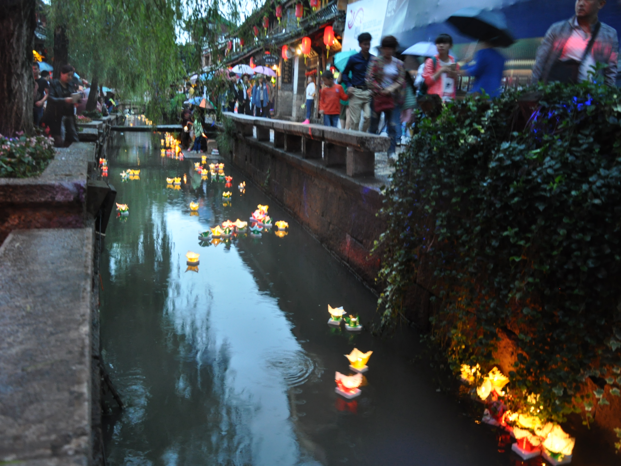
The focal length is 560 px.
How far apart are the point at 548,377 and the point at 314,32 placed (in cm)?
1622

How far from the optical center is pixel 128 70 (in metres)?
11.9

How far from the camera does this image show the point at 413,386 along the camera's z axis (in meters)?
3.68

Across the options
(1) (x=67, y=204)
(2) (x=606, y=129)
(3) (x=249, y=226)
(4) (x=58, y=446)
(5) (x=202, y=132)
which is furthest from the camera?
(5) (x=202, y=132)

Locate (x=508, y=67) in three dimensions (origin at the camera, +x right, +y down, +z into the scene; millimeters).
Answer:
(2475, -2068, 7128)

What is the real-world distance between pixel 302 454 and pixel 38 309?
1.54 meters

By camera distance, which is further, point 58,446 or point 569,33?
point 569,33

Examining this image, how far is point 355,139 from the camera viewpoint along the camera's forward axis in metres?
5.73

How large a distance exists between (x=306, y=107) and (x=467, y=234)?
50.4ft

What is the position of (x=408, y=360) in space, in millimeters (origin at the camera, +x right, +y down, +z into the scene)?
(700, 909, 4055)

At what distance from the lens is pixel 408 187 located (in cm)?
401

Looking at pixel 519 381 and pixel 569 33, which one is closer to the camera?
pixel 519 381

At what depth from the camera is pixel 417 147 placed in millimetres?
4000

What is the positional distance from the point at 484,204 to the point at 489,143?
1.41ft

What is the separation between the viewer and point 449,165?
350cm

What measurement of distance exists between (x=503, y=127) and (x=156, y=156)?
14.1 meters

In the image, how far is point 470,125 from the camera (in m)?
3.50

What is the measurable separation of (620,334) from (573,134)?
37.6 inches

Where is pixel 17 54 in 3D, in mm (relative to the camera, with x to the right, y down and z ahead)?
(-3409, -2081, 6477)

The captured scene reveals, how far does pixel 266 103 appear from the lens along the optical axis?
21790 mm

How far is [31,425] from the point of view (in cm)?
133

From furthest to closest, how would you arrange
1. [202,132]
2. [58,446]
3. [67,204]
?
[202,132] → [67,204] → [58,446]

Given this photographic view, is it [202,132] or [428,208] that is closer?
[428,208]
